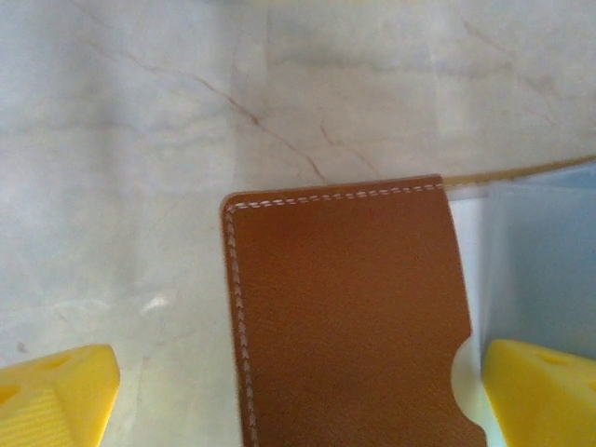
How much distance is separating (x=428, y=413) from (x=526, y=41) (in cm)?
10.0

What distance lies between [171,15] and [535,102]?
0.348 ft

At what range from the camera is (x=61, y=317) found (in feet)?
0.359

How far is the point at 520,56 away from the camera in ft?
0.318

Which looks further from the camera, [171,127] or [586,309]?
[171,127]

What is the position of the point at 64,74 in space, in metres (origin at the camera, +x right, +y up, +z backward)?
(-0.071, 0.047, -0.113)

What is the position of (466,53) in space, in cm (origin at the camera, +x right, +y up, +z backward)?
(4.7, 4.7, -9.9)

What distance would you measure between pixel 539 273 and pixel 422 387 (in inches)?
1.63

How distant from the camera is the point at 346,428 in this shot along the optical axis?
87mm

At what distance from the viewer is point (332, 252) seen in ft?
0.307

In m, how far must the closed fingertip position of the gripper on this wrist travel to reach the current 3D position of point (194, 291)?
0.036

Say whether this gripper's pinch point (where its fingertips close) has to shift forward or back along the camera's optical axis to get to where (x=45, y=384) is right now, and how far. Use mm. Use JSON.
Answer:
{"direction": "back", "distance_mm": 22}

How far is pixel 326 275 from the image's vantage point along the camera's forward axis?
93mm

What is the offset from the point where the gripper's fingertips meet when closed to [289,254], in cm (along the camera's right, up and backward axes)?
(-0.3, 2.7, -0.1)

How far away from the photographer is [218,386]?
10.3cm

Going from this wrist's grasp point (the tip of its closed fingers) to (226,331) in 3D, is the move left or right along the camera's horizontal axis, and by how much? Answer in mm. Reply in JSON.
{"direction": "left", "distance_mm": 20}

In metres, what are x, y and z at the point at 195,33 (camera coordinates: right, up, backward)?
(-0.029, 0.057, -0.108)

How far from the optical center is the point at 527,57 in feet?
0.317

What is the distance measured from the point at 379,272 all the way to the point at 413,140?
37 mm

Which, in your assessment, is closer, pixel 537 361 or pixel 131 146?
pixel 537 361

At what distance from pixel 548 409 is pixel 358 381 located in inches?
1.51

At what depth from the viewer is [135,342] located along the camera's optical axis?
10.7 centimetres

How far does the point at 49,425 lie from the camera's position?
70mm

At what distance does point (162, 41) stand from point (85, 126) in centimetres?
3.5
